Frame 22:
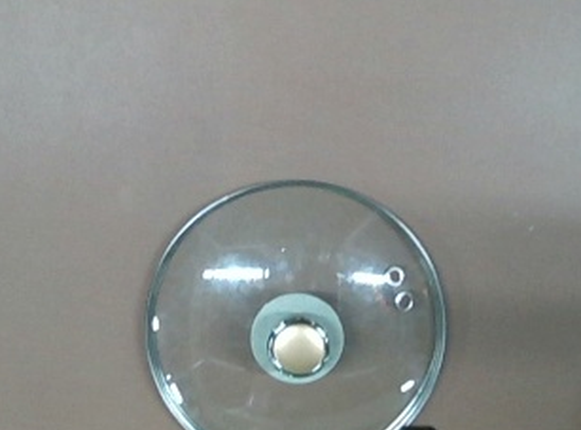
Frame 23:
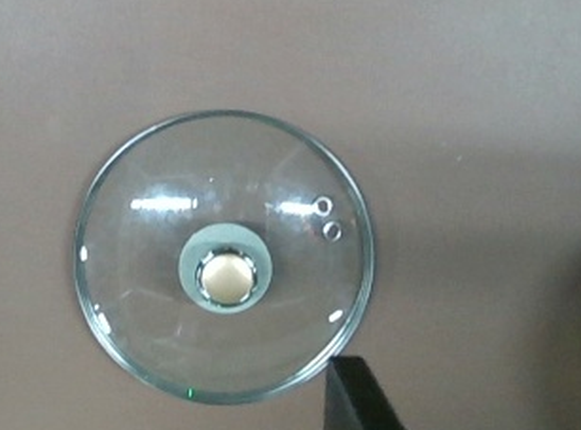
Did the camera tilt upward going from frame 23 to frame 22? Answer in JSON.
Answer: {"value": "yes"}
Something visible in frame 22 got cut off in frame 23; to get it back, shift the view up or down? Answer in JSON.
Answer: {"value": "up"}
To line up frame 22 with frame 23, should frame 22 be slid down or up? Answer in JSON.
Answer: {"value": "up"}
